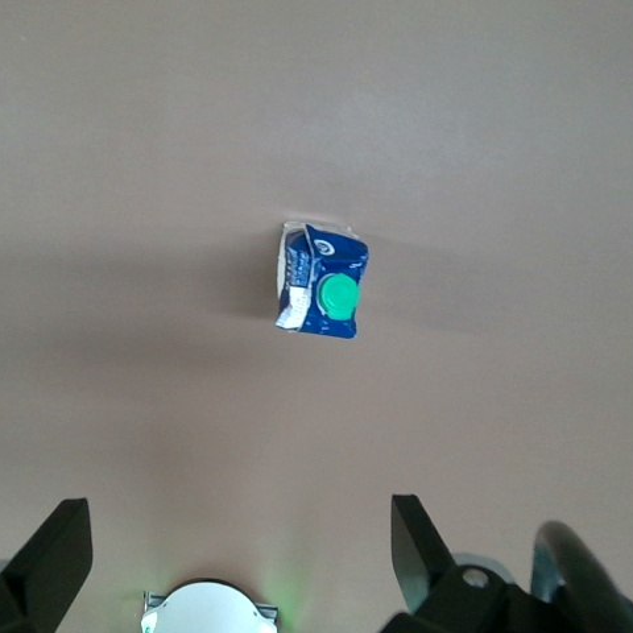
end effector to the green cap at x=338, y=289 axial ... 23.7 centimeters
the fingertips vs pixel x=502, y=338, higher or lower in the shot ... lower
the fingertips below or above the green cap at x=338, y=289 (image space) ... below
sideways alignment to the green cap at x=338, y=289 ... 6.2 centimeters to the right
